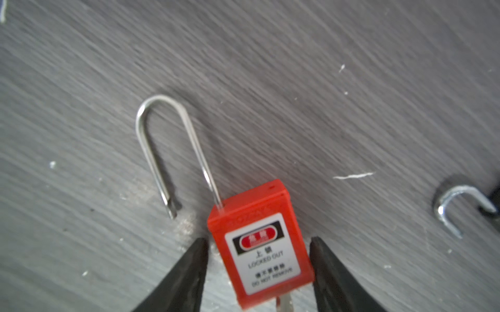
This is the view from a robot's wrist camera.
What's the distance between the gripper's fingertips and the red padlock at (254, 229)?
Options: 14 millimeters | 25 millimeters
25 millimeters
